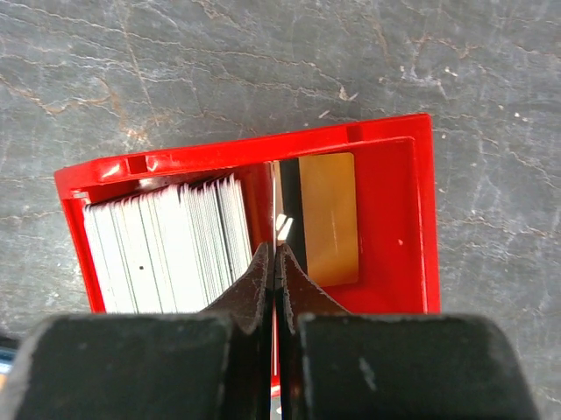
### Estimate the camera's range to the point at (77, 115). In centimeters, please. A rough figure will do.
approximately 20 cm

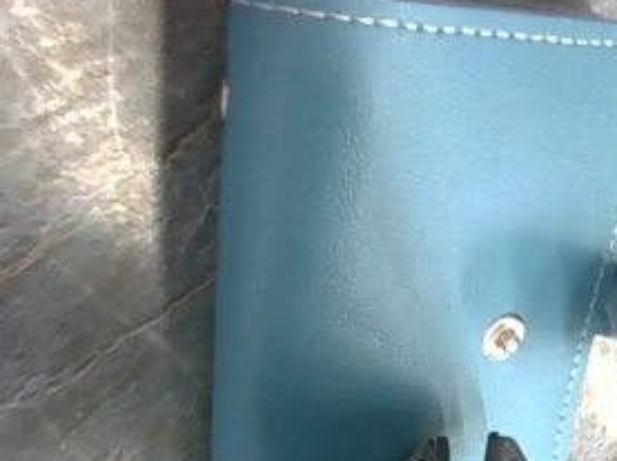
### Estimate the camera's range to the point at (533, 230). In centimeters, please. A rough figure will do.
approximately 14 cm

